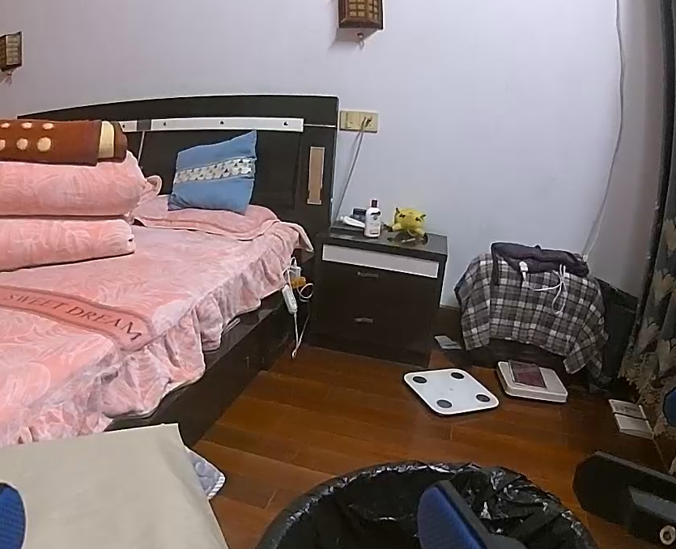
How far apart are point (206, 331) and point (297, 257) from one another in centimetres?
79.8

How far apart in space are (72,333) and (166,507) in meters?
0.64

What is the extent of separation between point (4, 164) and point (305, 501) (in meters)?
1.35

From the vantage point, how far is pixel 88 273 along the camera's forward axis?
4.244ft

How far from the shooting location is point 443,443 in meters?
1.48

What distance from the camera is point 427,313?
1.92 metres

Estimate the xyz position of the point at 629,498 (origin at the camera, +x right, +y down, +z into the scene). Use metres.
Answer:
(0.085, 0.055, 0.111)

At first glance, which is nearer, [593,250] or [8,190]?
[8,190]

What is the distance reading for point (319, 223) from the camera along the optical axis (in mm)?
2240

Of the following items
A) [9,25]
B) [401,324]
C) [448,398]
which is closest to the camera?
[448,398]

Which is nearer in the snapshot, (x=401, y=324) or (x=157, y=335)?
(x=157, y=335)

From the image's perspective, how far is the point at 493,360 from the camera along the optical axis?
201.2cm

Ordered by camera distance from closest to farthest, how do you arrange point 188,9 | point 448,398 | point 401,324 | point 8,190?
point 8,190
point 448,398
point 401,324
point 188,9

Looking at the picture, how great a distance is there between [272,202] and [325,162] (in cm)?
30.4

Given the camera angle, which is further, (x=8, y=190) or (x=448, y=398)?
(x=448, y=398)

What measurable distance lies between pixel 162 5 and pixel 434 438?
2.38 metres

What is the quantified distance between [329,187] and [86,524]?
1.95 metres

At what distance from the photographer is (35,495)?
0.40 meters

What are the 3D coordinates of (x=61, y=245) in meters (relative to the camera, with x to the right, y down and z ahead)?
(-0.815, -0.109, 1.331)

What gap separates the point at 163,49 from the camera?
7.521 ft

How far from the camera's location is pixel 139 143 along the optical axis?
2.38 metres

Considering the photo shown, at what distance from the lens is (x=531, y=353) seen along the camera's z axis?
1.98 m

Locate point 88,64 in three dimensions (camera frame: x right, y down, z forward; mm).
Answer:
(-1317, -1256, 2398)
